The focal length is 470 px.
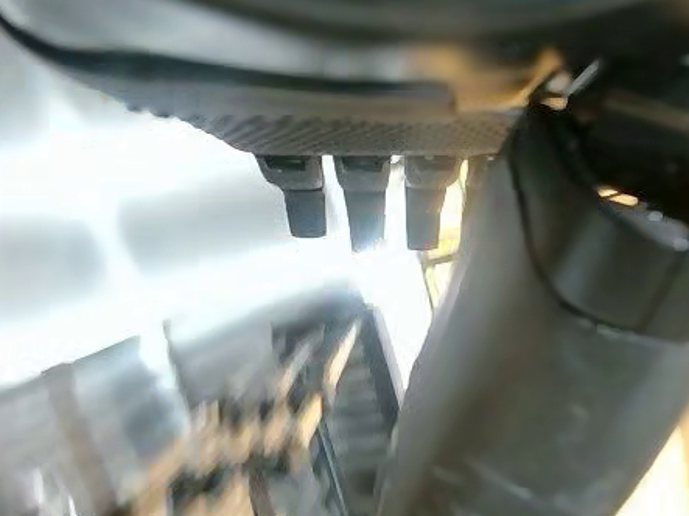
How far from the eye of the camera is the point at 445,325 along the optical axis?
63 millimetres

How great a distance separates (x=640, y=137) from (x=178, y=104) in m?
0.06

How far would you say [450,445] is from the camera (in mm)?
64

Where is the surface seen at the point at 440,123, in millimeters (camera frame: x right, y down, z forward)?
(15, -21, 73)

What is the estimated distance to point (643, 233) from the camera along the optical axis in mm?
41

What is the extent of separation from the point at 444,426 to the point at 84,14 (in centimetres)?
6.5

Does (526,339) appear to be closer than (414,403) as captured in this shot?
Yes

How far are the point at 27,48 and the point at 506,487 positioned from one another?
84 millimetres

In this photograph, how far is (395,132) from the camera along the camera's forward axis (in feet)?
0.26

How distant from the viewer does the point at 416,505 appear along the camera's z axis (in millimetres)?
72

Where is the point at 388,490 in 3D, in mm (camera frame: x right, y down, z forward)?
(8, 41, 81)

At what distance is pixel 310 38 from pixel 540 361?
0.04 meters

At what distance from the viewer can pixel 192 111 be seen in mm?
75

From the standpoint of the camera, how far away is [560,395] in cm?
5.2

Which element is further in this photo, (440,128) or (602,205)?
(440,128)

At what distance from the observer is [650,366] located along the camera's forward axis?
46 millimetres

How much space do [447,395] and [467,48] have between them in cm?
4.3

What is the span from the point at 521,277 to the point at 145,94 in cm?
5.6

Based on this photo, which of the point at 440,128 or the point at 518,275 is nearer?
the point at 518,275

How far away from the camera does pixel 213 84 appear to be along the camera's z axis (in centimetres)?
6.5

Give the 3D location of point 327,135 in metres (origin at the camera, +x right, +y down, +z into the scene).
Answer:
(-0.003, -0.022, 0.087)
